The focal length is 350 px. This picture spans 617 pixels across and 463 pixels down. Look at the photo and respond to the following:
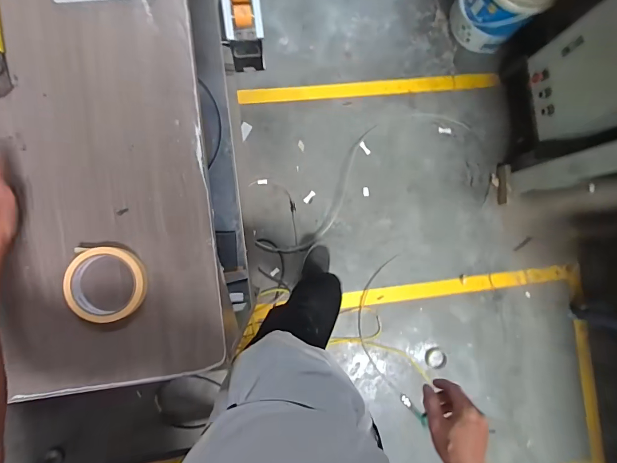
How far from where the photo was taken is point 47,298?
46.9 cm

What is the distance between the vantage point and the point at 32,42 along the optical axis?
0.489 meters

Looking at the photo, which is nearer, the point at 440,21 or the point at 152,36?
the point at 152,36

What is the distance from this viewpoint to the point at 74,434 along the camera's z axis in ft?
4.175

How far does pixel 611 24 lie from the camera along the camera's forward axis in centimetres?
102.0

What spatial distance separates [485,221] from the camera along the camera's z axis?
1.508m

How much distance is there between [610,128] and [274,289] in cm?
124.0

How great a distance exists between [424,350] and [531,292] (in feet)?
1.749

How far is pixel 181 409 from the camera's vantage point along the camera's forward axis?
4.419 ft

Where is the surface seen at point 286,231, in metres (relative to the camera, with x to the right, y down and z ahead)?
(-0.089, 0.003, 1.422)

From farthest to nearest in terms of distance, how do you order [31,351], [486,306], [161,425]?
[486,306] → [161,425] → [31,351]

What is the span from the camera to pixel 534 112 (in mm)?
1355

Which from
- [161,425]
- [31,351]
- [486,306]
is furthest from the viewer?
[486,306]

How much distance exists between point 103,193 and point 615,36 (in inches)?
54.24

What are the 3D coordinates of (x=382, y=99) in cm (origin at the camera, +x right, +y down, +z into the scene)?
(30.2, -53.8, 144.4)

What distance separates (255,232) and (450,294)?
33.72 inches

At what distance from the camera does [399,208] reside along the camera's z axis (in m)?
1.484

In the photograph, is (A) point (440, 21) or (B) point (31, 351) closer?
(B) point (31, 351)

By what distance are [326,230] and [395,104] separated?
0.600 m

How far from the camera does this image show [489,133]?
1.484 meters

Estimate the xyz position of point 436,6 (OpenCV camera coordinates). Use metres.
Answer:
(0.543, -0.954, 1.516)

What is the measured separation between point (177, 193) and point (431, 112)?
1.381 m

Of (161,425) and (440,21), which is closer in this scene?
(161,425)
